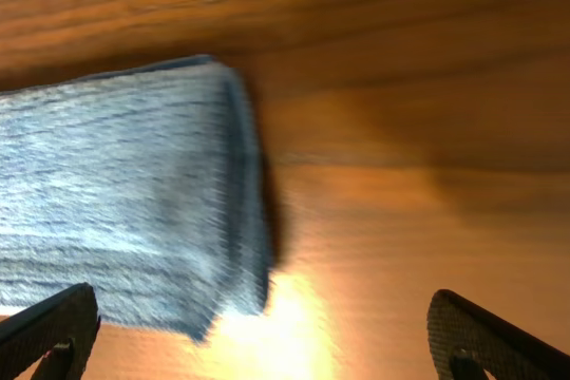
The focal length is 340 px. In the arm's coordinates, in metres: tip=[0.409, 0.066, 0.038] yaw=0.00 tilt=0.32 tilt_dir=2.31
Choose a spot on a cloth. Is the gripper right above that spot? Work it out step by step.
Cloth: pixel (92, 181)
Spot straight below the gripper: (284, 252)
Offset right in the image: about -0.067 m
Offset up in the image: about 0.031 m
Image right, in the arm's axes = (cos(yaw), sin(yaw)) = (cos(0.00), sin(0.00)) = (1.000, 0.000)
Image up, in the arm's axes = (-sin(yaw), cos(yaw)) = (0.000, 1.000)
Move = offset right * image right + offset up * image up = -0.067 * (1.000, 0.000) + 0.031 * (0.000, 1.000) = (-0.067, 0.031) m
New position = tip + move = (0.409, 0.066) + (-0.067, 0.031) = (0.342, 0.097) m
Distance to move = sqrt((-0.067)^2 + 0.031^2) = 0.074 m
Lined up (within 0.02 m)? 0.074 >= 0.02, so no
